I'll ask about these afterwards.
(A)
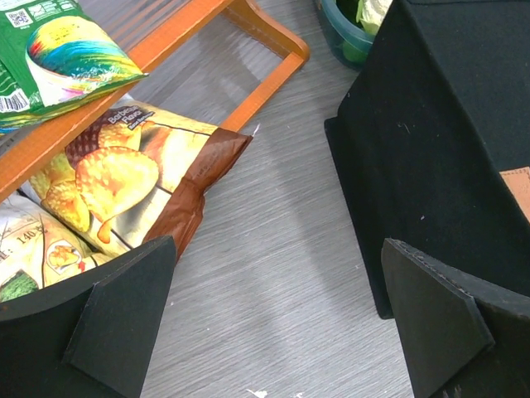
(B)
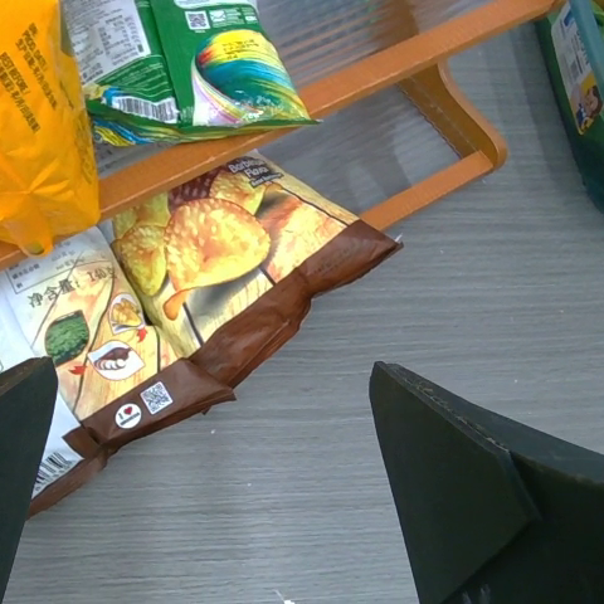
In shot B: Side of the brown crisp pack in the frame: left.
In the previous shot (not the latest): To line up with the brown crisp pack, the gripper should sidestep left.
